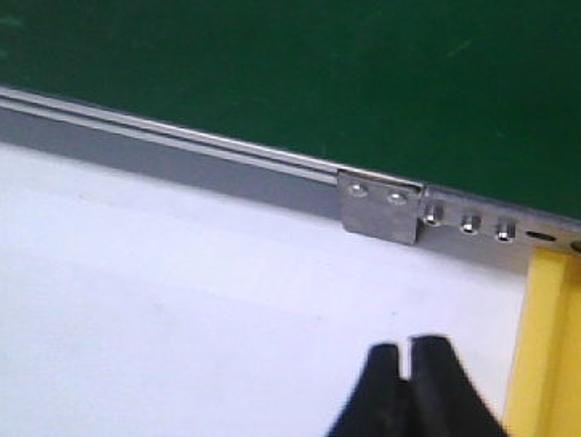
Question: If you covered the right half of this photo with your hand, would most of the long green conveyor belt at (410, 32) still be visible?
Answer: No

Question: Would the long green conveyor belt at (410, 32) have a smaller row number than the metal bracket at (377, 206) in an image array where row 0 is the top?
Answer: Yes

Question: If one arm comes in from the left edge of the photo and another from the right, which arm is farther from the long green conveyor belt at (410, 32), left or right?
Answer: Left

